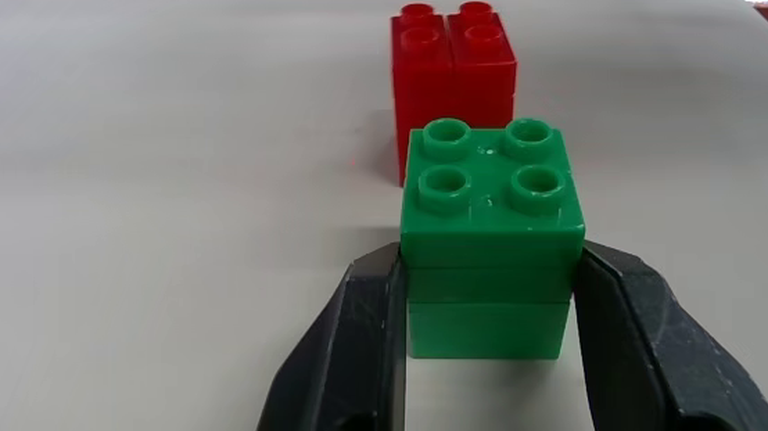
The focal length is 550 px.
### In this image, is the green cube narrower than 7 centimeters? Reply YES or NO.
YES

### Give the depth of the green cube relative to the camera.
Seen from the camera, the green cube lies at a depth of 9.4 centimeters.

### Along whichever side is longest, how long is the green cube?
In the real world, the longest dimension of the green cube is about 4.9 centimeters.

